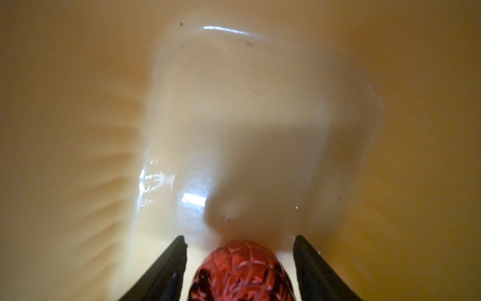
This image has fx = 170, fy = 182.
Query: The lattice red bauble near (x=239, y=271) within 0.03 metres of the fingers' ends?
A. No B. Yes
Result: B. Yes
